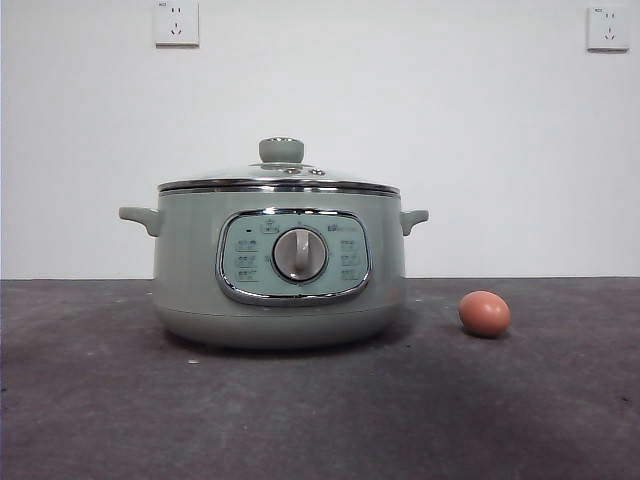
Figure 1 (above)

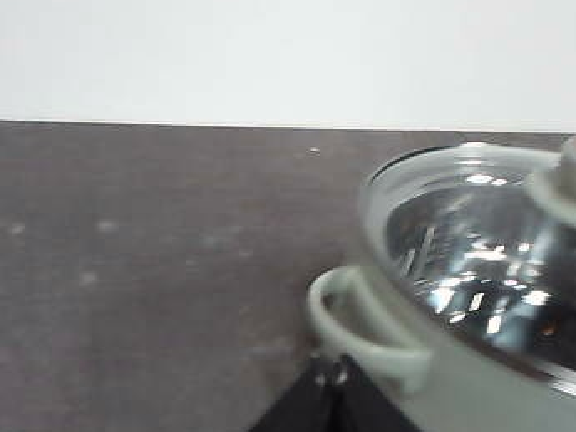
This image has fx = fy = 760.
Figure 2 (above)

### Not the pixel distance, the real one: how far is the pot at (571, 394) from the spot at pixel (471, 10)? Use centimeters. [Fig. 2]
62.9 cm.

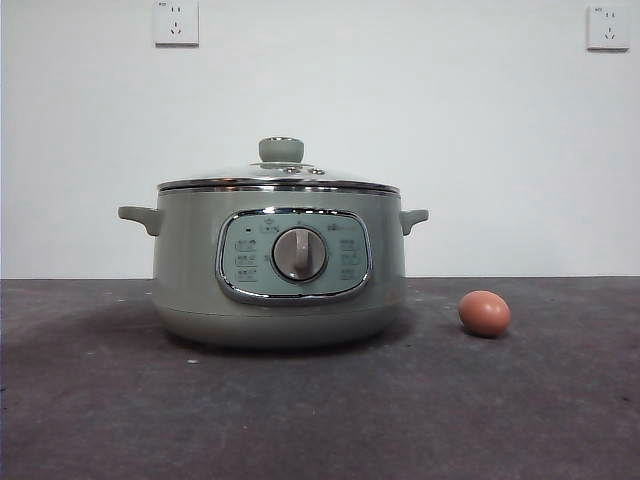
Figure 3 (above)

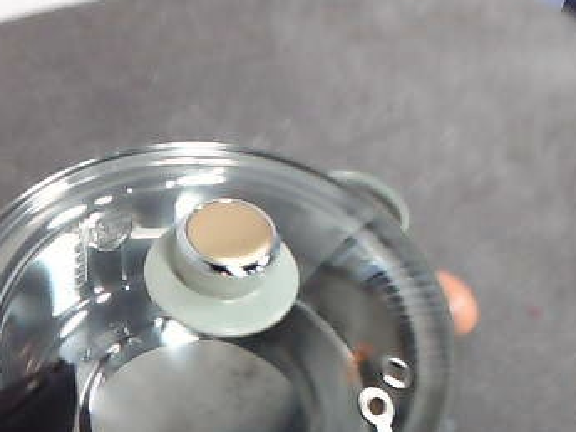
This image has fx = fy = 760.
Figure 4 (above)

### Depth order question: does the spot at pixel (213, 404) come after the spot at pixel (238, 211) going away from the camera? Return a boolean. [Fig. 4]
True

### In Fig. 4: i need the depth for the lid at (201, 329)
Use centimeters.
33.4 cm.

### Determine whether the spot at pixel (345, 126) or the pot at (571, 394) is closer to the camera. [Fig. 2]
The pot at (571, 394).

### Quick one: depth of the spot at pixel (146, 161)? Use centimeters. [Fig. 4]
44.6 cm.

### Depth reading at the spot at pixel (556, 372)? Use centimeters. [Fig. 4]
55.9 cm.

